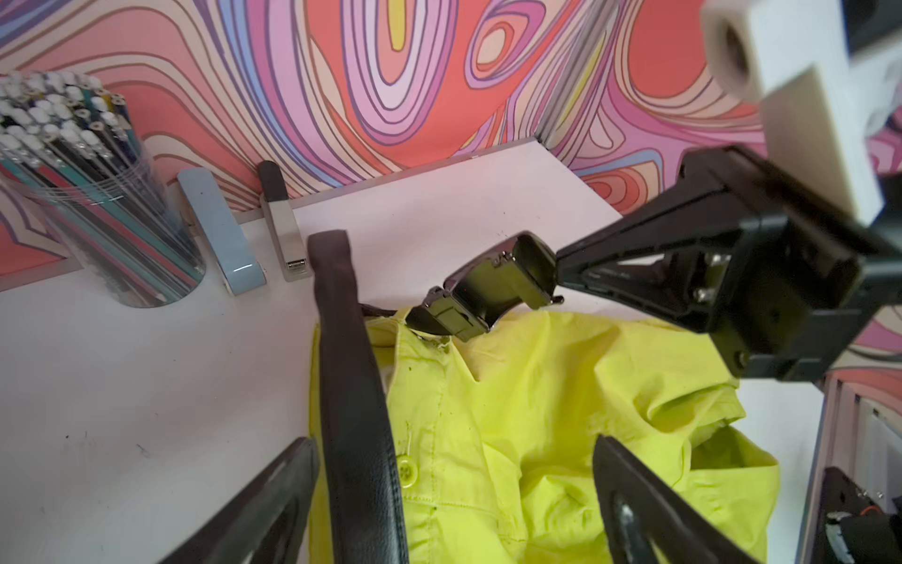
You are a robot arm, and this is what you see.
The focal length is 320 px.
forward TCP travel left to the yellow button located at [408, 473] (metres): 0.046
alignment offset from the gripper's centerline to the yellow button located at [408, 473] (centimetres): left by 2.4 / down by 7.9
